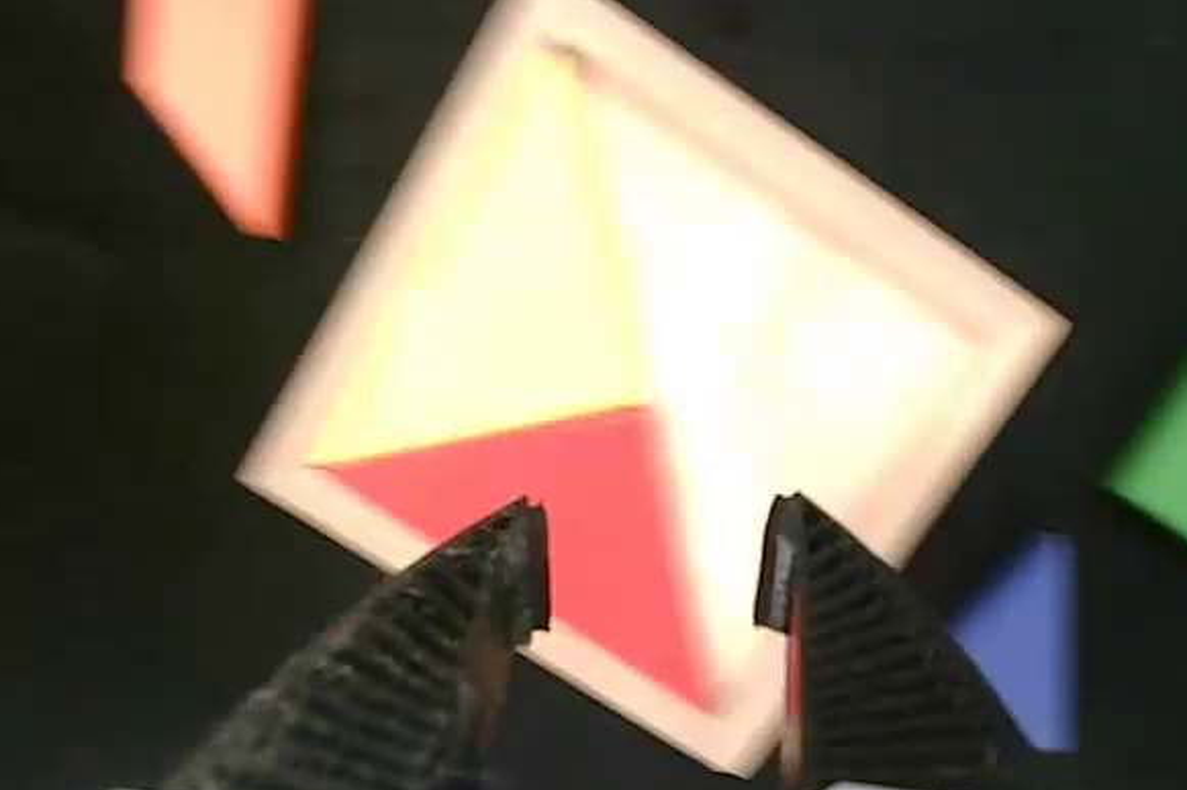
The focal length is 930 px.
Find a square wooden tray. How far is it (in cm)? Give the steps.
Pixel: (995, 354)
Edges: (382, 213), (916, 544)
Size in the image = √((916 − 382)² + (544 − 213)²) = 628 px
Actual size ≈ 13.7 cm
Distance = focal length × actual size ÷ size in the image = 930 × 13.7 ÷ 628 = 20.3 cm
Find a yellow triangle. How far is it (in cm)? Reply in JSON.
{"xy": [491, 321], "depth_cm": 19.4}
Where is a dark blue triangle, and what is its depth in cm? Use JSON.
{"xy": [1028, 635], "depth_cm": 20.6}
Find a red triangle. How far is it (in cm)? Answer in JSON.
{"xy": [581, 503], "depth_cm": 20.2}
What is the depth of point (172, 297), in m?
0.194
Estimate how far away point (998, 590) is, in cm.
20.6
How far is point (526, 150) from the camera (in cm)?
18.8
